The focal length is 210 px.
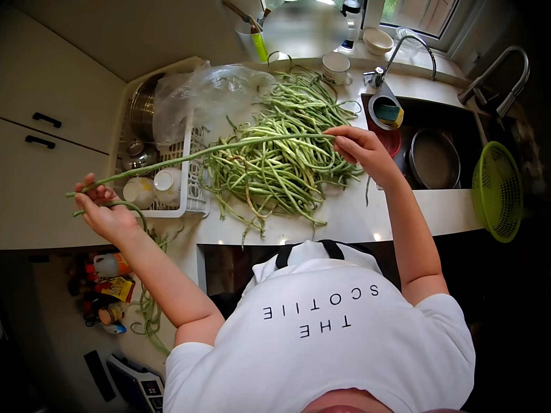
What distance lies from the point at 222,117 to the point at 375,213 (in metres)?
0.58

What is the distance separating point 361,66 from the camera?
58.1 cm

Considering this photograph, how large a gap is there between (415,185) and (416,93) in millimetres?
378

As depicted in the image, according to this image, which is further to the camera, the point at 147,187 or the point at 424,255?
the point at 147,187

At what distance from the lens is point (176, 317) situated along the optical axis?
313 mm

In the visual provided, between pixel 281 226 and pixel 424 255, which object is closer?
pixel 424 255

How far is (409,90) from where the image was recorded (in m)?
0.56

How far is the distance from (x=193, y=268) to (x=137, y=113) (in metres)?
0.58

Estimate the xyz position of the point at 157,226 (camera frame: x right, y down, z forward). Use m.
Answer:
(-0.413, 0.072, 0.658)

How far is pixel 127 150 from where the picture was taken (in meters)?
0.55

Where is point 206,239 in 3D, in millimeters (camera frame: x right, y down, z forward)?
(-214, 103, 628)

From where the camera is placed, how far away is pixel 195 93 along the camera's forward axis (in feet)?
1.47

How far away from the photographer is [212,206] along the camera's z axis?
63.2cm

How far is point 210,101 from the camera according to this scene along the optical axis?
478mm

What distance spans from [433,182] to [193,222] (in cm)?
89.0

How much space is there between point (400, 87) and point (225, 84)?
1.933 feet

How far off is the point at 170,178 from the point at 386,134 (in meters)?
0.81

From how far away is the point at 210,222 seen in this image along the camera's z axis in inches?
24.84

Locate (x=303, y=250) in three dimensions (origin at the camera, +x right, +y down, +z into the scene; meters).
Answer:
(0.066, 0.100, 0.475)

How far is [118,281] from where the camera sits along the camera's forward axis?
0.62 m
